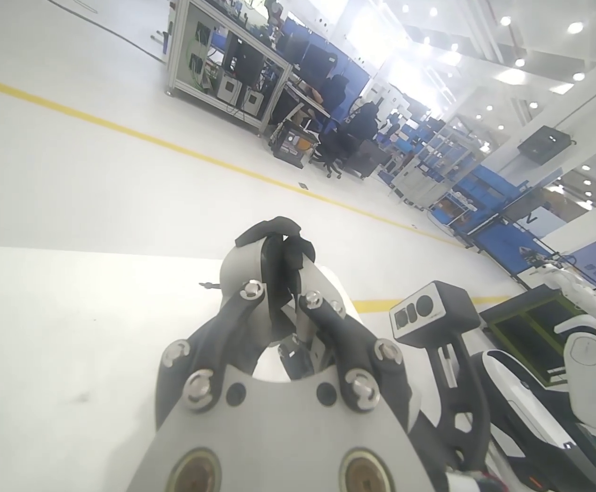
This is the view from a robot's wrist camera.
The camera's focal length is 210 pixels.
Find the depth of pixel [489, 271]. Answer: 541 centimeters
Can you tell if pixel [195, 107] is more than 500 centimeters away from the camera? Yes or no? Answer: no
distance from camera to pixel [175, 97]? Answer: 237 centimeters
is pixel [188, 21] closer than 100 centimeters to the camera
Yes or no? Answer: no
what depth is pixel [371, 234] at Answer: 285 centimeters
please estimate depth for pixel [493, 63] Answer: 654 centimeters
